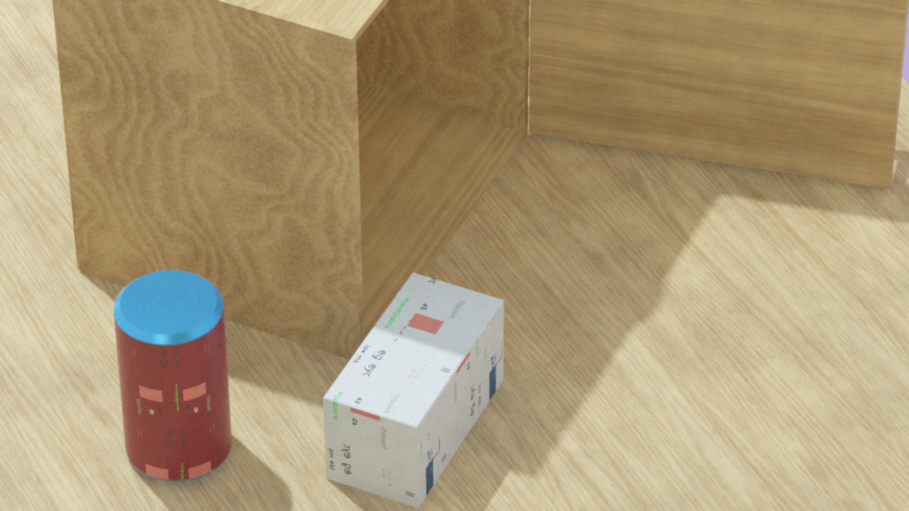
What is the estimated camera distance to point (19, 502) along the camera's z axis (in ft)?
7.429

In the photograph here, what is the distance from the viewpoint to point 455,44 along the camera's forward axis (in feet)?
8.209

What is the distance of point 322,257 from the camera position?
91.05 inches

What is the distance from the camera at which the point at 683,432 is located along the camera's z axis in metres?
2.308

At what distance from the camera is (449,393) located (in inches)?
88.69

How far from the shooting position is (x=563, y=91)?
98.24 inches

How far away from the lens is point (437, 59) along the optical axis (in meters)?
2.518

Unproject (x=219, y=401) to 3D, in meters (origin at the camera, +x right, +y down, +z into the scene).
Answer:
(-0.143, 0.089, 2.249)

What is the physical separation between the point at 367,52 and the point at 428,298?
0.298m

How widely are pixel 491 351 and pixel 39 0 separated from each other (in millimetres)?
527

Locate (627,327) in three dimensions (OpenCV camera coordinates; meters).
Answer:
(0.111, 0.046, 2.382)

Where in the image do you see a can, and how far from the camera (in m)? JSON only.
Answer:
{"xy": [173, 375], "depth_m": 2.214}

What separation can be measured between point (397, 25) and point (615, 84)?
15.6 cm

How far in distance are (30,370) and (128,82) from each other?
0.201 metres

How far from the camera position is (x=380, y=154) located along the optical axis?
250.6 centimetres

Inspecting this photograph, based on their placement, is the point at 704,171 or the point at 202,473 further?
the point at 704,171
